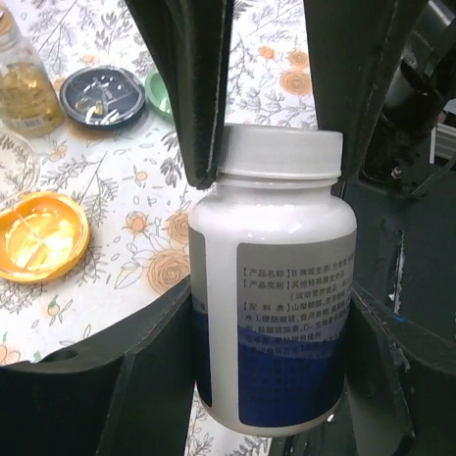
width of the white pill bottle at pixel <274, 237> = 5 centimeters
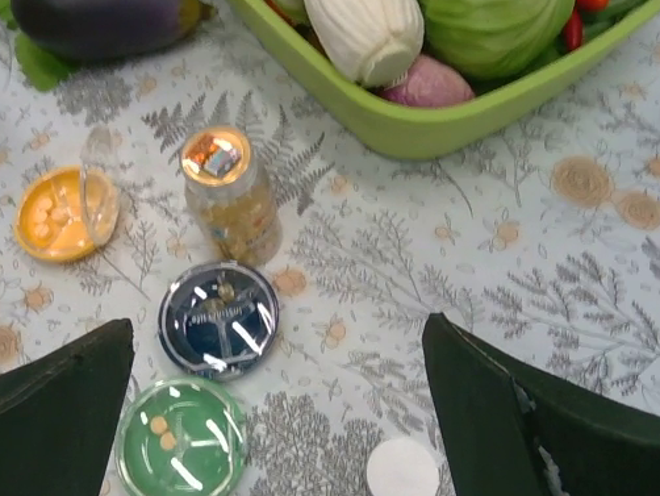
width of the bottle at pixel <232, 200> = 5 centimeters
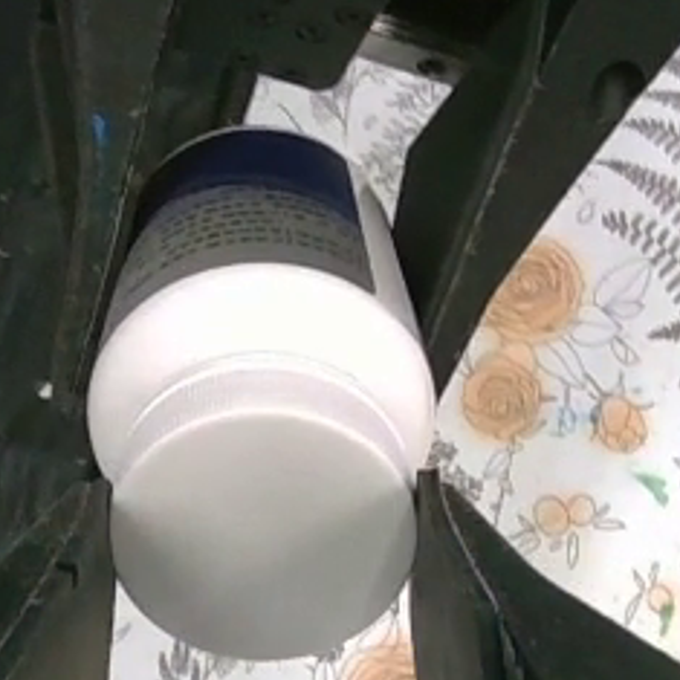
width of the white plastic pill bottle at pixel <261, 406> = 5 centimeters
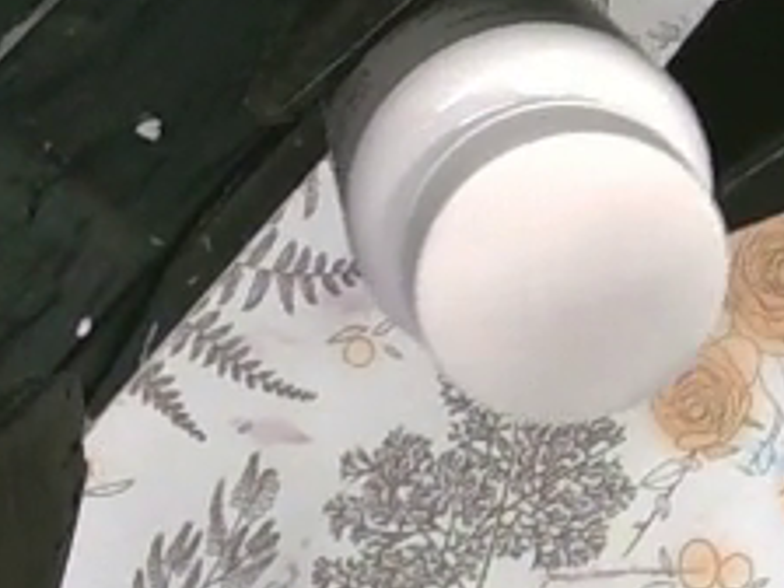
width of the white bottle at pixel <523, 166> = 6 centimeters
